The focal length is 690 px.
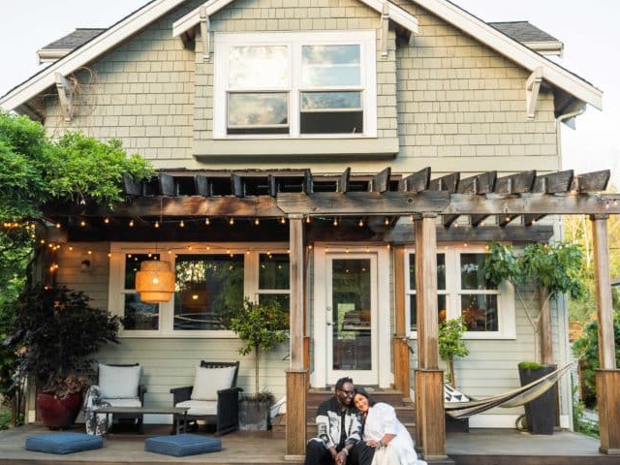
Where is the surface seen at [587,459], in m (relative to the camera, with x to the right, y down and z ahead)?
(2.64, 2.16, 6.68)

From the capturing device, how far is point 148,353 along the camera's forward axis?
912 cm

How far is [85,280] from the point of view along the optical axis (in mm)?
9284

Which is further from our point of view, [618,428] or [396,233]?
[396,233]

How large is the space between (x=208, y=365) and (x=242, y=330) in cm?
66

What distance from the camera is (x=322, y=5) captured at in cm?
930

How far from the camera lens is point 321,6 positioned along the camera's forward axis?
9288 mm

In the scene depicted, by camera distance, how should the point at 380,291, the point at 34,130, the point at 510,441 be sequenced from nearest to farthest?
1. the point at 34,130
2. the point at 510,441
3. the point at 380,291

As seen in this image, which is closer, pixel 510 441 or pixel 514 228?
pixel 510 441

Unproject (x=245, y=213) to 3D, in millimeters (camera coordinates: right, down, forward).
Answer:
(-666, -195, 7041)

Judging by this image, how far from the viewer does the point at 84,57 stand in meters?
9.10

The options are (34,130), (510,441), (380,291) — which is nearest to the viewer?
(34,130)

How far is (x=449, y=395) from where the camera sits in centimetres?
841

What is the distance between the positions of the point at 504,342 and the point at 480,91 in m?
3.38

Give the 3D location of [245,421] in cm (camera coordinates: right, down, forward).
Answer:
(-80, 233, 842)

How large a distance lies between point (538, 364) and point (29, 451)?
595 centimetres

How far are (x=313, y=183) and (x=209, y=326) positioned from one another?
2.79 metres

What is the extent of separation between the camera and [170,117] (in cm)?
928

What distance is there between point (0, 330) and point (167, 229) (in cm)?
256

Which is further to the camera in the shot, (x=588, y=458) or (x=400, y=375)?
(x=400, y=375)

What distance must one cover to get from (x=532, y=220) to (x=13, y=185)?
634cm

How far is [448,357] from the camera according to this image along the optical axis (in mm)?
8843

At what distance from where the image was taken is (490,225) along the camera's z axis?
9.22 metres
